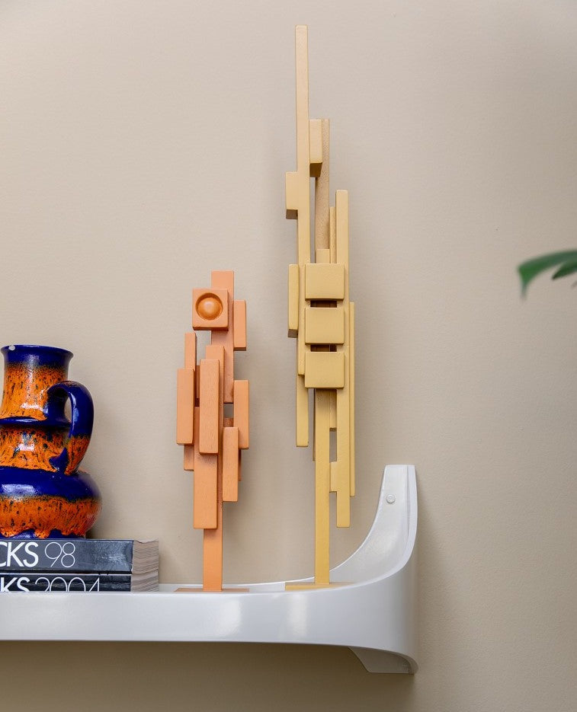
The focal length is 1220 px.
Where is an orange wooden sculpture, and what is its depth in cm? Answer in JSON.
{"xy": [208, 413], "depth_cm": 124.6}
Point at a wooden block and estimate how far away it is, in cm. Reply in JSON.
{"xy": [351, 394], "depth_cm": 128.3}
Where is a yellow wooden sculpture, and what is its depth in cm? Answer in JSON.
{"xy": [320, 314], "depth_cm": 126.7}
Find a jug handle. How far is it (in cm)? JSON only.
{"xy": [76, 423], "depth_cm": 127.1}
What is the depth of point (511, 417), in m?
1.398
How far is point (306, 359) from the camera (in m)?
1.261
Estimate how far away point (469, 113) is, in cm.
146.5
